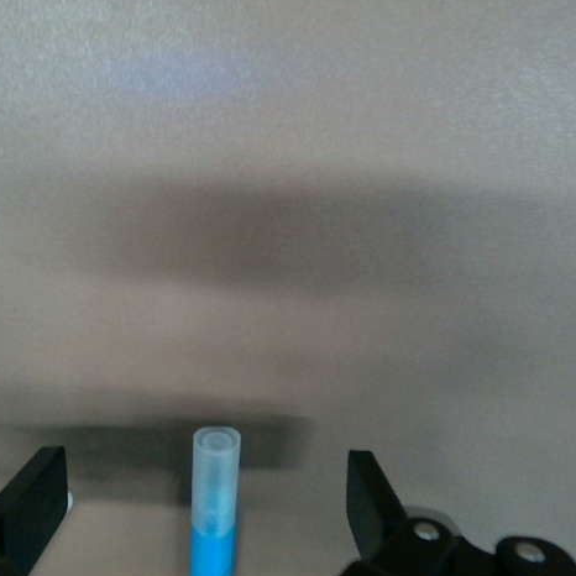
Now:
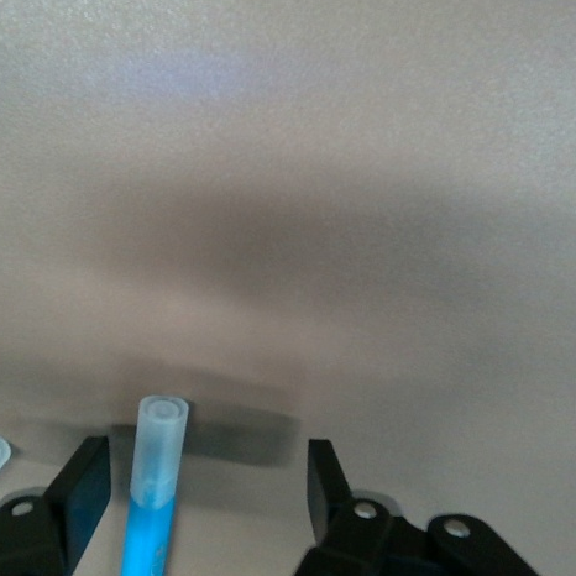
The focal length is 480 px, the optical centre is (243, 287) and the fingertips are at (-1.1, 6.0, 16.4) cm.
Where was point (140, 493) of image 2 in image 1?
[202, 524]
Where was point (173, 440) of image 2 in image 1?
[230, 470]
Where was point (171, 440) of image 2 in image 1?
[227, 471]
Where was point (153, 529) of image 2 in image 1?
[218, 557]
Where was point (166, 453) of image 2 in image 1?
[224, 483]
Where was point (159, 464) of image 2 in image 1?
[219, 495]
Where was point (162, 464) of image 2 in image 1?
[221, 494]
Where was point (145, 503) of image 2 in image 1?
[208, 533]
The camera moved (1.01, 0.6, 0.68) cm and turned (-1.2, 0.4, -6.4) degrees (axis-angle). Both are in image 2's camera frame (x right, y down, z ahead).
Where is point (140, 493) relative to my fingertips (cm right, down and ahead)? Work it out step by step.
Same point in image 1: (202, 524)
Lens distortion: small
Without the rotation = (202, 524) rotated by (1.2, -0.4, 6.4) degrees = (174, 506)
Disparity in x = 174 - 140 = 34 px
Pixels from centre = 174 - 243 = -69 px
Depth = (focal length × move right - pixels from centre × move ahead) / disparity = (480 × 1.01 - (-69) × 0.68) / 34 = (484.8 - (-46.92)) / 34 = 531.72 / 34 = 15.6 cm
Right of the camera = (x - centre x) × depth / focal length = (140 - 243) × 15.6 / 480 = -3.3 cm
Down from the camera = (y - centre y) × depth / focal length = (493 - 287) × 15.6 / 480 = 6.7 cm
Offset = (right, down, depth) - fingertips = (-3.3, 6.7, 15.6) - (-1.1, 6.0, 16.4) = (-2.2, 0.7, -0.8) cm
Would the fingertips close on that exact spot? maybe
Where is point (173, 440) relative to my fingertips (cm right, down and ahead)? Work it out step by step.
Same point in image 1: (230, 470)
Lens distortion: small
Without the rotation = (230, 470) rotated by (1.2, -0.4, 6.4) degrees = (207, 456)
Disparity in x = 207 - 173 = 34 px
Pixels from centre = 207 - 243 = -36 px
Depth = (focal length × move right - pixels from centre × move ahead) / disparity = (480 × 1.01 - (-36) × 0.68) / 34 = (484.8 - (-24.48)) / 34 = 509.28 / 34 = 15.0 cm
Right of the camera = (x - centre x) × depth / focal length = (173 - 243) × 15.0 / 480 = -2.2 cm
Down from the camera = (y - centre y) × depth / focal length = (440 - 287) × 15.0 / 480 = 4.8 cm
Offset = (right, down, depth) - fingertips = (-2.2, 4.8, 15.0) - (-1.1, 6.0, 16.4) = (-1.1, -1.2, -1.4) cm
Would the fingertips close on that exact spot? maybe
